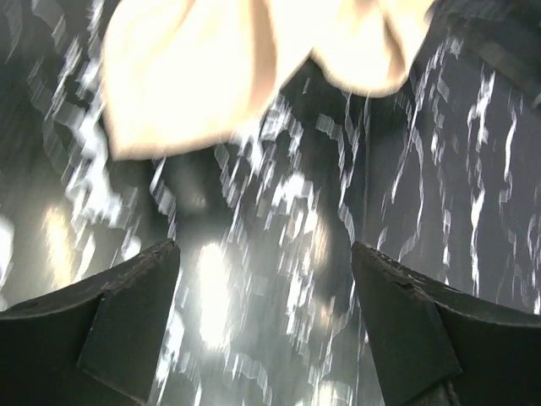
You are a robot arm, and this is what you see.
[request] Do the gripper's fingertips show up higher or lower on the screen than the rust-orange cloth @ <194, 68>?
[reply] lower
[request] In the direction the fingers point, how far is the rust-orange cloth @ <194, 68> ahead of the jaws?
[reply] ~0.111 meters
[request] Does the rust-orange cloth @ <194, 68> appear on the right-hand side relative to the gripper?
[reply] no
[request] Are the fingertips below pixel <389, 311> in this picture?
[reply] no
